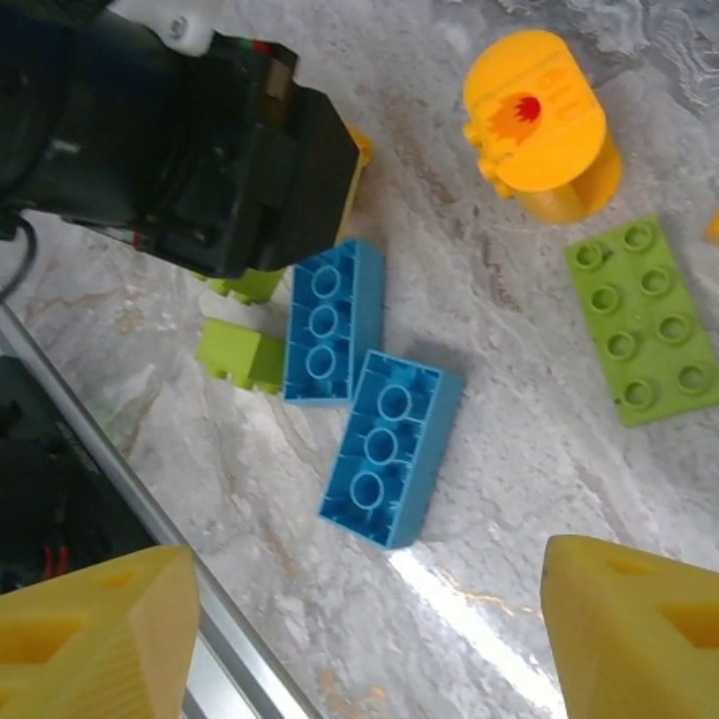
Which of the rounded orange block seen at x=538, y=128 or the lime green brick seen at x=256, y=285 could be slid left, as the camera sees it, without getting any closer to the other?
=> the lime green brick
Going left to right through the image, is the lime green brick seen at x=256, y=285 the first of the rounded orange block seen at x=538, y=128 and the lime green brick seen at x=256, y=285 you would count?
=> yes
